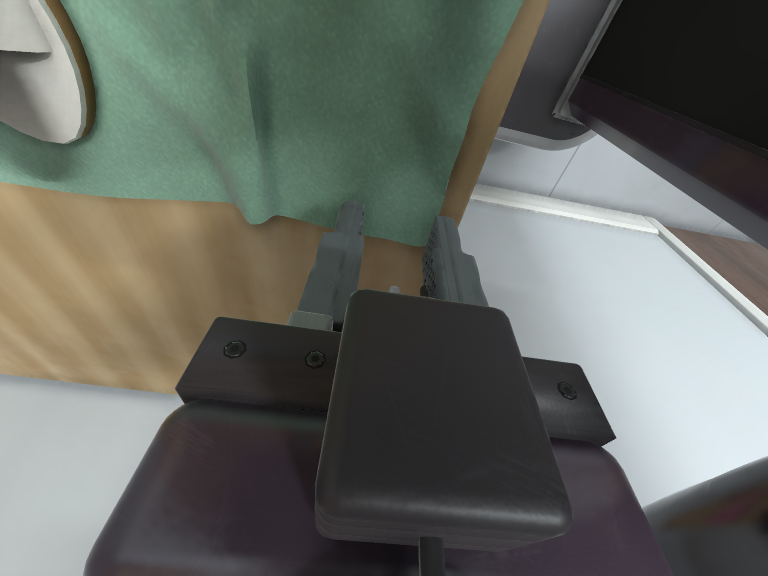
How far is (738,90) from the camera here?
0.298 metres

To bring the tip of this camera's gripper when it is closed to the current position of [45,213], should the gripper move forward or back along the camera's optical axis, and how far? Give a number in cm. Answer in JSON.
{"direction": "forward", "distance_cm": 3.3}

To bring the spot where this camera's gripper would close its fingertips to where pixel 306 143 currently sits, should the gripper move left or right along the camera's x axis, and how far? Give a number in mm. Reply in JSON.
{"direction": "left", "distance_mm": 44}

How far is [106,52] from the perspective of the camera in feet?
0.423

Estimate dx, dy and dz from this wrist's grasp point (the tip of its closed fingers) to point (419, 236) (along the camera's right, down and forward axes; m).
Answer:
(0.016, -0.003, 0.027)

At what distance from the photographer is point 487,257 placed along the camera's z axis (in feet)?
2.288

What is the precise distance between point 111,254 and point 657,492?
62.9 cm

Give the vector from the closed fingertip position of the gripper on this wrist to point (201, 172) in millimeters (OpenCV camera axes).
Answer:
(-105, -34, 9)

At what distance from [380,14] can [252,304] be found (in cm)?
19.8

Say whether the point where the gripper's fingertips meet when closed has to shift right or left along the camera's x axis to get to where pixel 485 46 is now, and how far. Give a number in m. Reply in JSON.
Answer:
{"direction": "right", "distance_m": 0.035}

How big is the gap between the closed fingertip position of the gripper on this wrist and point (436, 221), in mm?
23

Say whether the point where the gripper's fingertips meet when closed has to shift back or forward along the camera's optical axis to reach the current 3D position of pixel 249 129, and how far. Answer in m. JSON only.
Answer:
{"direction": "back", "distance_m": 0.018}

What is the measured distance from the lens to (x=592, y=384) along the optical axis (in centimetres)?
48.8

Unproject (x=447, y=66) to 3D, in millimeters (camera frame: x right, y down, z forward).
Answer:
(27, -93, 127)

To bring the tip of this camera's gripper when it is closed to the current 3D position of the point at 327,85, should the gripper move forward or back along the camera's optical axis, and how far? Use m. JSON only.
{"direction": "back", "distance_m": 0.022}

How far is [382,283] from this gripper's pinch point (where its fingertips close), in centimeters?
6.7

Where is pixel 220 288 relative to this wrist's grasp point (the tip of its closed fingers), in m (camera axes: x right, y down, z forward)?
(-0.128, 0.029, 0.072)

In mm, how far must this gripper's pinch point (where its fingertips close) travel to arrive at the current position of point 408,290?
73

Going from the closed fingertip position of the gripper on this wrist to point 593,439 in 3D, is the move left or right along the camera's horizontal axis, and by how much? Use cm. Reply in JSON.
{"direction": "right", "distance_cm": 4.1}

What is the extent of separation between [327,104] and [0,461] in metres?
0.457
